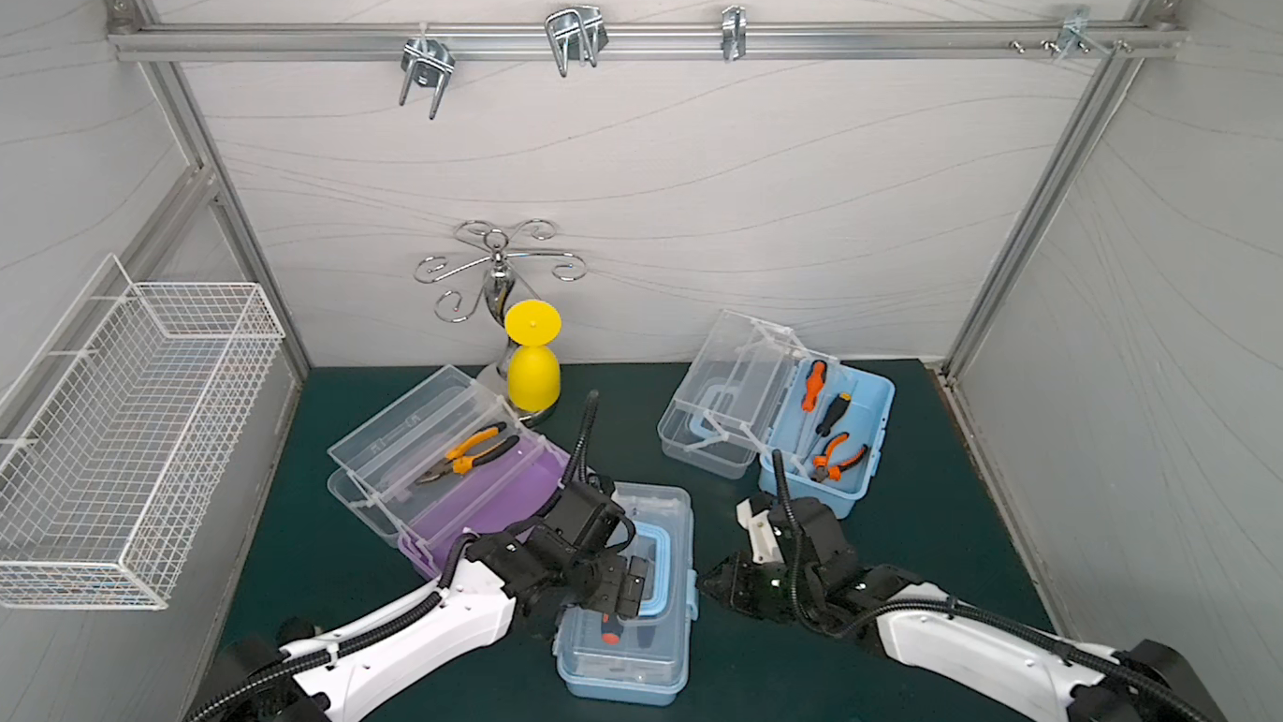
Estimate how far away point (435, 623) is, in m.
0.52
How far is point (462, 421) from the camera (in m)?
1.02
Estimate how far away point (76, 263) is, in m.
0.73
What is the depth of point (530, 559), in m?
0.61
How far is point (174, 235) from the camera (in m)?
0.85
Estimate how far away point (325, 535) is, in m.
1.00
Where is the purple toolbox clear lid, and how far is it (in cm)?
(432, 447), 98.8 cm
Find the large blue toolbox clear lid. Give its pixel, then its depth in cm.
(601, 656), 80.5 cm
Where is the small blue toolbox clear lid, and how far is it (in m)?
(727, 413), 1.039 m
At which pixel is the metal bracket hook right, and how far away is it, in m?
(1076, 25), 0.784 m
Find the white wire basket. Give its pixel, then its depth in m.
(95, 474), 0.695 m
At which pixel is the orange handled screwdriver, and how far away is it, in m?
(819, 375), 1.101 m
